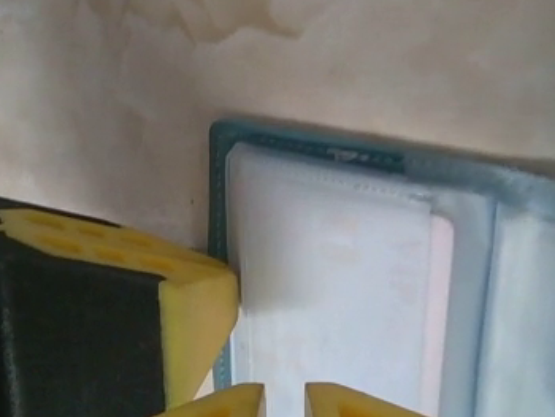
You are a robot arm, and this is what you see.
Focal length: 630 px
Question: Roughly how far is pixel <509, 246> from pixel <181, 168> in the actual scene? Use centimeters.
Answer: 10.1 centimeters

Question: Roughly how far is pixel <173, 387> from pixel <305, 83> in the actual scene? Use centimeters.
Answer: 7.9 centimeters

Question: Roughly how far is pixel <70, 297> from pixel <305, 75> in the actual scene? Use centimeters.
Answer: 7.5 centimeters

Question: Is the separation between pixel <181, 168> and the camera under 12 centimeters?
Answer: no

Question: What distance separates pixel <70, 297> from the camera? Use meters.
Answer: 0.127 meters

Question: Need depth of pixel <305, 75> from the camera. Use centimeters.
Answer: 15.3 centimeters

